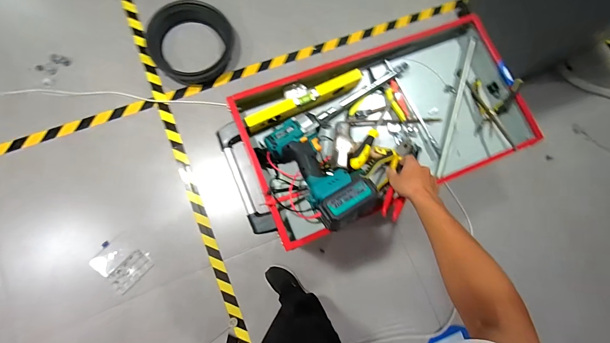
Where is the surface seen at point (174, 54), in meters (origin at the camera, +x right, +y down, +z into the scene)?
(-0.612, -0.545, 1.357)

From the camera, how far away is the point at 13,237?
124.1 centimetres

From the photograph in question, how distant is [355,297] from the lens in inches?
49.89

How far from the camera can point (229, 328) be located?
1168 mm

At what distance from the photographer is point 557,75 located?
4.910 feet

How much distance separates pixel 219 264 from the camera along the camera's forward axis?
4.069ft

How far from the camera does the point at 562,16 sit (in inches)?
45.54

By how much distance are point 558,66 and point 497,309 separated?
1.719 metres

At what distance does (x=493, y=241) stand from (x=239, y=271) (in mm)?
1303

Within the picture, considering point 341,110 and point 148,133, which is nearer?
point 341,110

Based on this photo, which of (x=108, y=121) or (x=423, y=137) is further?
(x=108, y=121)

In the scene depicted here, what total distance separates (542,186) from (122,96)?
85.56 inches

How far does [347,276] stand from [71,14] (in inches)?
66.27

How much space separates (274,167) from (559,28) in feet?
4.444

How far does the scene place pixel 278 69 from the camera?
1.418 metres

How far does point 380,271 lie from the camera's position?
128.1 cm

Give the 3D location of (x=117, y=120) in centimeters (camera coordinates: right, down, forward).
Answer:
(-84.8, -23.2, 131.0)

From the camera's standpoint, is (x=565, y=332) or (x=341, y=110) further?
(x=565, y=332)

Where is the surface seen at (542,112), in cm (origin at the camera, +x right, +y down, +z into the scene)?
(133.3, -32.9, 163.0)

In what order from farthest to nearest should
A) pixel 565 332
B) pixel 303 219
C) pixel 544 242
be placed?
pixel 544 242
pixel 565 332
pixel 303 219

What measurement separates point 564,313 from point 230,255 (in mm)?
1635

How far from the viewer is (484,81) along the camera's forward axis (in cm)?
75.5

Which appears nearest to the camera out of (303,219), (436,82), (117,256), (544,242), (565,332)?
(303,219)
